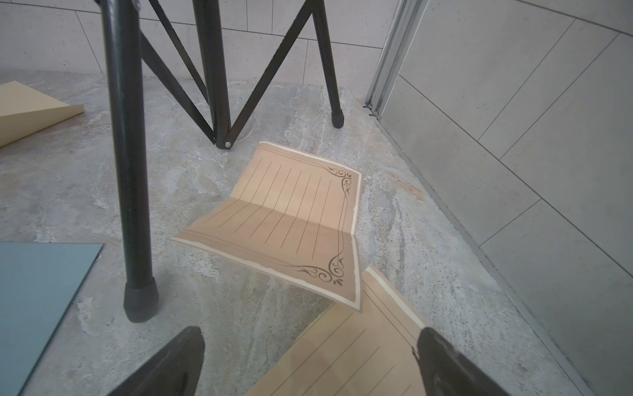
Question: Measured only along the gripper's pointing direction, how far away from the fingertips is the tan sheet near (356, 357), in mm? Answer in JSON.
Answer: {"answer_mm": 33}

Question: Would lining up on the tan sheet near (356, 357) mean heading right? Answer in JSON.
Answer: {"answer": true}

